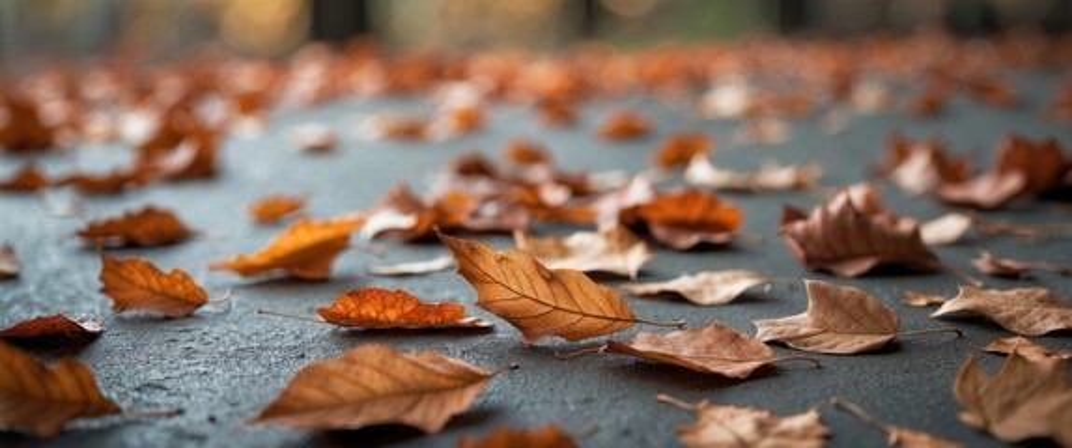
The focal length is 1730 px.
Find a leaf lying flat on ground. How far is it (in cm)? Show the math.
Location: (378, 391)
Edges: (251, 420), (497, 372)
Span in pixels = √((497 - 251)² + (420 - 372)²) = 251 px
Real span ≈ 7.5 cm
Distance from the camera = focal length · real span / span in pixels = 1730 · 7.5 / 251 = 51.7 cm
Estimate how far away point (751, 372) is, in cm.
56.6
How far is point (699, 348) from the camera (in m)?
0.58
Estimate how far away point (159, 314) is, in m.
0.67
